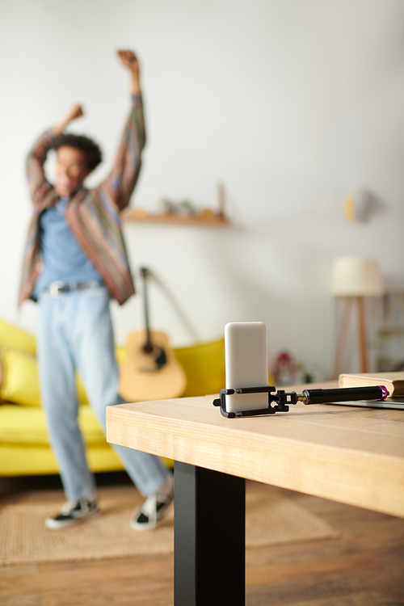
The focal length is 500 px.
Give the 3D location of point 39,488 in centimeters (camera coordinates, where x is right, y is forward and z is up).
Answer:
(-72, 219, -82)

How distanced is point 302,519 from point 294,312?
168 centimetres

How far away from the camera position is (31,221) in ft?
6.98

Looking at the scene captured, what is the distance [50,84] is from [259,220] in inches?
57.7

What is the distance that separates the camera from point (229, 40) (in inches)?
122

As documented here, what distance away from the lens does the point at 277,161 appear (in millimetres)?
3270

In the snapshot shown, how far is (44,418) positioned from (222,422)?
1.75 metres

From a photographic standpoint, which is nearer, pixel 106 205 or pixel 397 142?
pixel 106 205

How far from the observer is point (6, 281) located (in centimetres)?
272

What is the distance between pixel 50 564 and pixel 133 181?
1454 mm

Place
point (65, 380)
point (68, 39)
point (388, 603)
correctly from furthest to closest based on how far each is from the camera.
1. point (68, 39)
2. point (65, 380)
3. point (388, 603)

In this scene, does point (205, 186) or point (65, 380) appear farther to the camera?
point (205, 186)

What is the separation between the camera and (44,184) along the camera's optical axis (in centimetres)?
215

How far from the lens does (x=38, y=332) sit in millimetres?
1917

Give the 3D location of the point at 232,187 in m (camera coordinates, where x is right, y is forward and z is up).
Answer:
(0.19, 3.13, 0.72)

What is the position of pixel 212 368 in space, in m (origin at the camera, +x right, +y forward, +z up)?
(0.05, 2.49, -0.33)

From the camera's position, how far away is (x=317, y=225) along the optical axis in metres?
3.38

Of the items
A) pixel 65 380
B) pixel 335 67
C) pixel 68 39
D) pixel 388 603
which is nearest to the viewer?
pixel 388 603

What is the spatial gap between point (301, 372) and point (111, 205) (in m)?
1.72

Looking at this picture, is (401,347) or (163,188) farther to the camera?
(401,347)

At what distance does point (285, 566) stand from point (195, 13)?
2988mm

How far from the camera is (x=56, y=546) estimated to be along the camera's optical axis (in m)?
1.55

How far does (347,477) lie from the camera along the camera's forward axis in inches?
14.3
